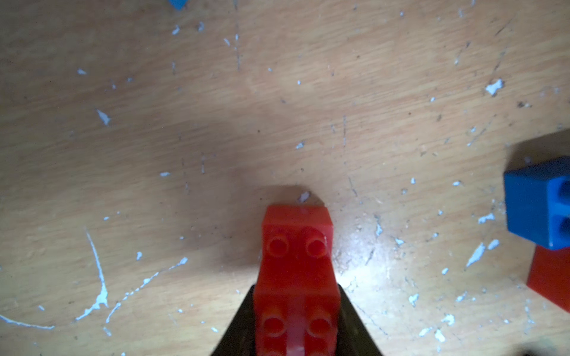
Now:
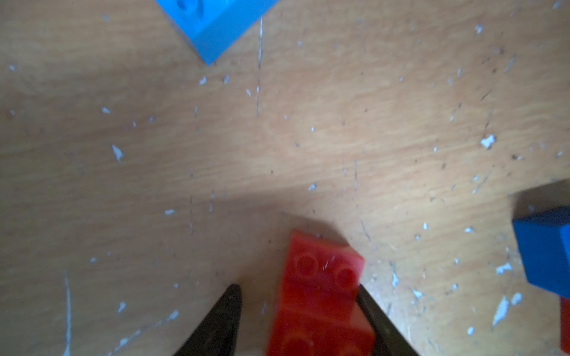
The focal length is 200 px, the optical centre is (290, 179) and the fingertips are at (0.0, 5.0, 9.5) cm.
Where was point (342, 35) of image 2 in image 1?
out of view
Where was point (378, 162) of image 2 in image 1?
[369, 117]
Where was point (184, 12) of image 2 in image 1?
out of view
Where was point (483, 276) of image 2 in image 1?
[464, 225]
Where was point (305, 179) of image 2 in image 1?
[292, 137]
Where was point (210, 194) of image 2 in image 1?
[200, 156]
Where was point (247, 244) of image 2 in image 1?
[240, 201]
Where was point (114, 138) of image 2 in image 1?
[97, 103]
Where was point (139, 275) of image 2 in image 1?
[148, 229]
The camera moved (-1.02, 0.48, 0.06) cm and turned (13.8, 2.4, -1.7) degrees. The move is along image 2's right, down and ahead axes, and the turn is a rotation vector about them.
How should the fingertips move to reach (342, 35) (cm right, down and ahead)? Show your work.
In image 1: out of view, so can't triangulate
Estimated depth ≈ 10.3 cm
Right of the camera ≈ 2.6 cm
Down from the camera ≈ -7.0 cm
Offset = (right, down, depth) - fingertips = (2.6, -7.0, 10.3) - (0.0, 5.0, 9.5) = (2.6, -12.0, 0.8) cm
Between the fingers? no
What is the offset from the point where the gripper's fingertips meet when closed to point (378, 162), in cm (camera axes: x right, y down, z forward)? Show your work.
In image 1: (369, 117)
Lens distortion: small
With the camera's turn undone = (369, 117) rotated by (-13.8, -2.4, 1.7) degrees = (357, 170)
Shift in x = 357 - 378 = -21 px
Pixels from centre = 357 - 290 = 67 px
Depth = (focal length · move right - pixels from centre · move ahead) / shift = (200 · (-1.02) - 67 · 0.06) / (-21) = (-204 - 4.02) / (-21) = -208.02 / (-21) = 9.9 cm
Right of the camera = (x - centre x) · depth / focal length = (378 - 290) · 9.9 / 200 = 4.4 cm
Down from the camera = (y - centre y) · depth / focal length = (162 - 179) · 9.9 / 200 = -0.8 cm
Offset = (right, down, depth) - fingertips = (4.4, -0.8, 9.9) - (0.0, 5.0, 9.5) = (4.4, -5.8, 0.4) cm
Between the fingers? no
